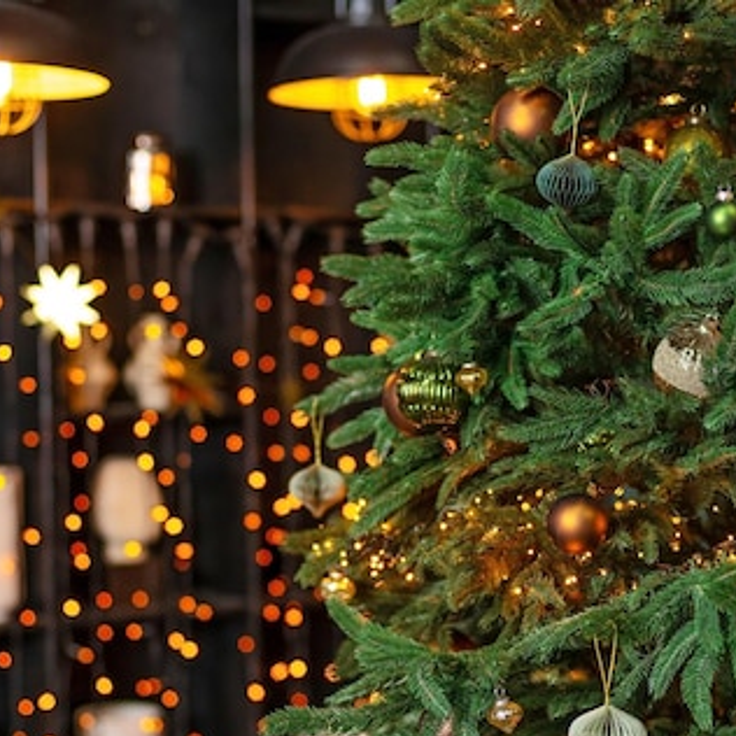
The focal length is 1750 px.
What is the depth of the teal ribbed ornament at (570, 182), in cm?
177.2
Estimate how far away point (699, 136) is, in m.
1.819
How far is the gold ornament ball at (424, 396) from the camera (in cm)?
185.4
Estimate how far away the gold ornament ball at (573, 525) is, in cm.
176.9
